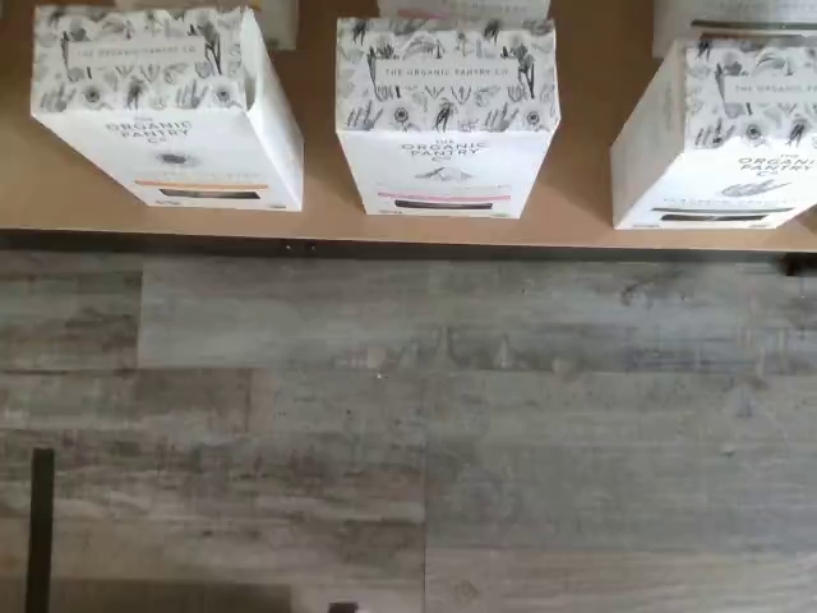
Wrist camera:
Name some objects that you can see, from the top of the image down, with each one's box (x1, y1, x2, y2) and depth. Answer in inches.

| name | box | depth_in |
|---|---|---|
| white cardboard box | [31, 6, 303, 211] | 16.5 |
| white cardboard box | [336, 19, 560, 218] | 16.4 |
| white cardboard box | [611, 37, 817, 229] | 16.1 |

